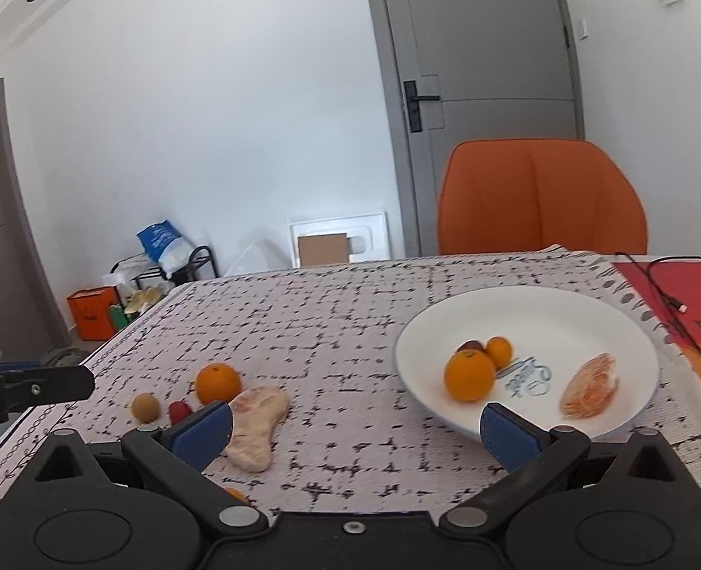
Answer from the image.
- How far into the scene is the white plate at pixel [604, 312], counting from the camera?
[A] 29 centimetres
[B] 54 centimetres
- [A]
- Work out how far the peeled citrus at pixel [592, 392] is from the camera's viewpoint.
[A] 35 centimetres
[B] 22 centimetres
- [B]
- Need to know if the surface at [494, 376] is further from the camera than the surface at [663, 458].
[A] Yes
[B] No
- [A]
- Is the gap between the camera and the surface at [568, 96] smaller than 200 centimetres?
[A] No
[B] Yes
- [B]
